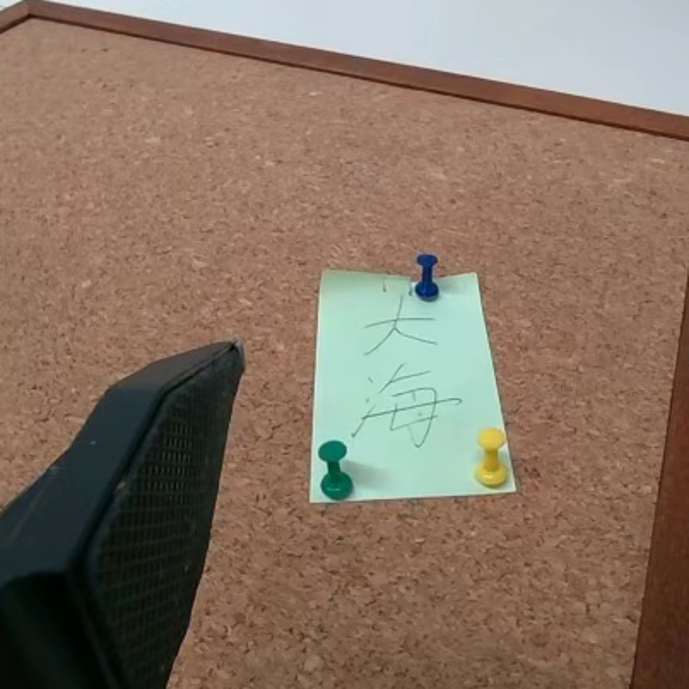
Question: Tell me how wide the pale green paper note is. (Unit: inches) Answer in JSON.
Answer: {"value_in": 2.0}

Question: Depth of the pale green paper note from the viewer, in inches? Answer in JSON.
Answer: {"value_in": 7.2}

